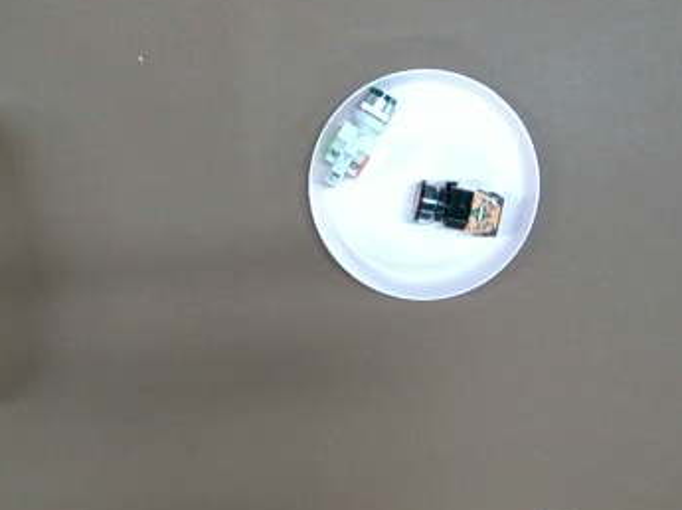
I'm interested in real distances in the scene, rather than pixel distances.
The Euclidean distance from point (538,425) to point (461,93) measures 28.8 cm.
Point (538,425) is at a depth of 65.0 cm.
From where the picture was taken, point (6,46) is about 64.0 cm away.
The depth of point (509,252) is 61.9 cm.
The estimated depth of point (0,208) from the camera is 65.8 cm.
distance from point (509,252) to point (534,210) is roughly 3.9 cm
